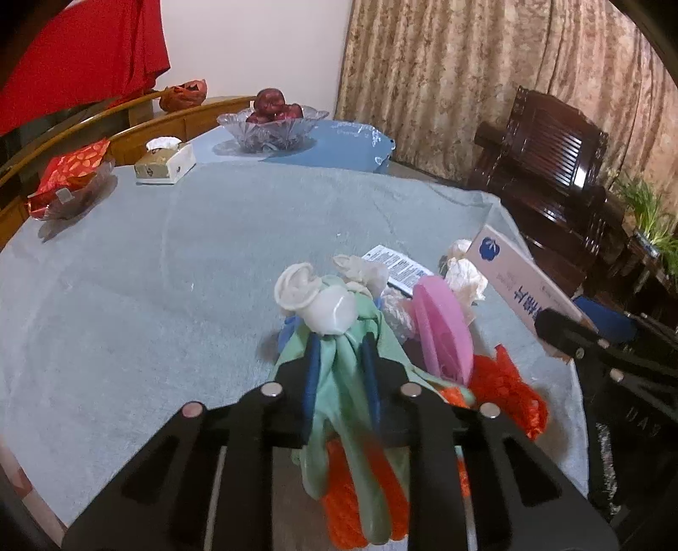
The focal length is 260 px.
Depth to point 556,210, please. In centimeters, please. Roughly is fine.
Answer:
It's 99 centimeters away.
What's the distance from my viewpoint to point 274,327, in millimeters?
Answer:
Close to 210 millimeters.
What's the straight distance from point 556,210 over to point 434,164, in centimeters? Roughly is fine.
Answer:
Around 117 centimeters, point to point.
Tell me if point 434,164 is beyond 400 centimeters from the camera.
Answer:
No.
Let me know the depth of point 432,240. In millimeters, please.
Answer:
It's roughly 318 millimeters from the lens.
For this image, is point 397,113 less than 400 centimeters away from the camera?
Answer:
Yes.
